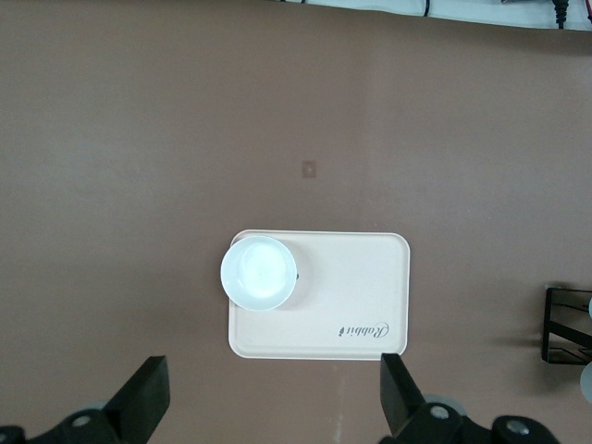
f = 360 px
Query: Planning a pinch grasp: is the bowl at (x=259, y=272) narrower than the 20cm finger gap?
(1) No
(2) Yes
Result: (2) Yes
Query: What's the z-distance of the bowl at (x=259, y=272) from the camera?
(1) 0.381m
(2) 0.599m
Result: (2) 0.599m
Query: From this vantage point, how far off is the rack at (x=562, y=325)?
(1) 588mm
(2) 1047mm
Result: (1) 588mm
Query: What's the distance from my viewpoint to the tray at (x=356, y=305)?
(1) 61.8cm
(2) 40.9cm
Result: (1) 61.8cm
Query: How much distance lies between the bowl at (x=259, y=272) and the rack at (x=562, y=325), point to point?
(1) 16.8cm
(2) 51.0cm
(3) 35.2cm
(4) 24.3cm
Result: (2) 51.0cm
